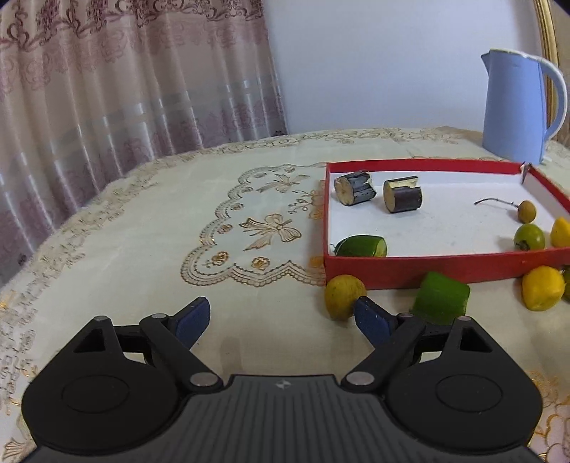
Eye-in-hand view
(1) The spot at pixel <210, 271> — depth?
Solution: The depth at the spot at pixel <210, 271> is 24.0 centimetres.
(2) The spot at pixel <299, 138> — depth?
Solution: The depth at the spot at pixel <299, 138> is 58.1 centimetres.
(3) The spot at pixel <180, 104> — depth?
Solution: The depth at the spot at pixel <180, 104> is 84.3 centimetres.
